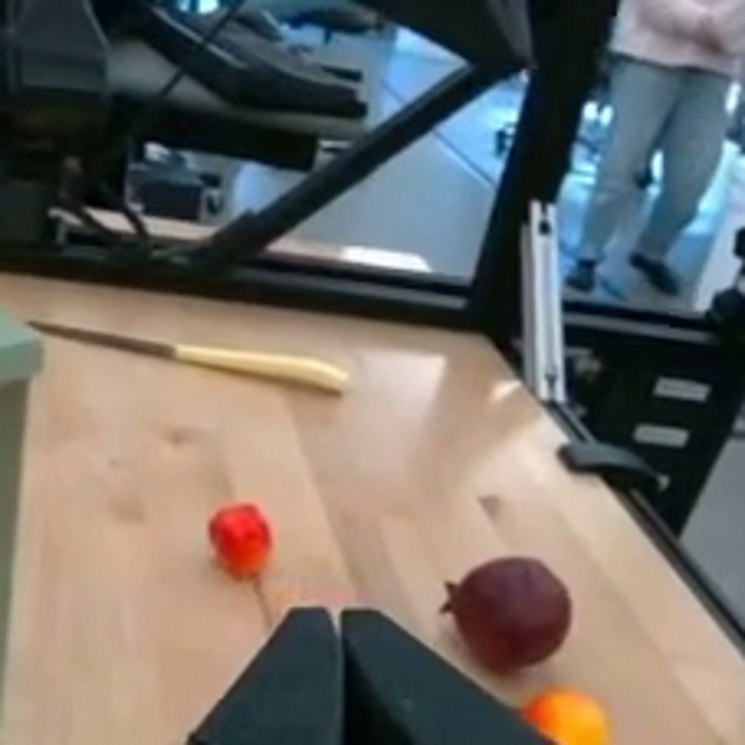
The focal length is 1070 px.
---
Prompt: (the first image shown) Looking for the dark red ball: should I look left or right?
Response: Right.

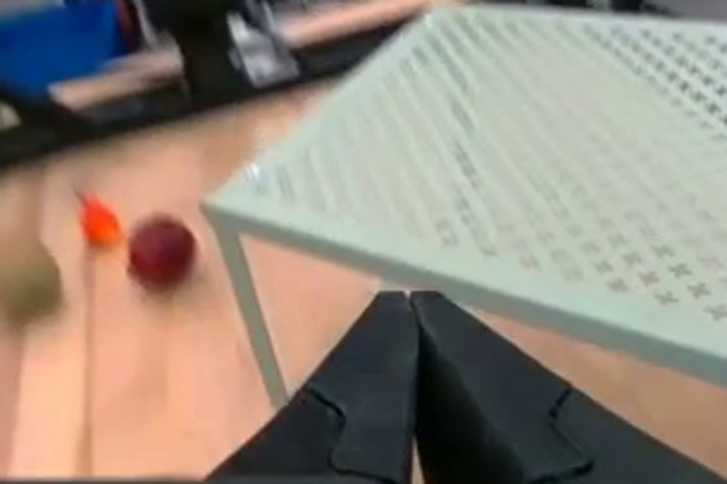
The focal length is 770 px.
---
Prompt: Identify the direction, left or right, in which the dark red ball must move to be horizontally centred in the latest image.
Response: Right.

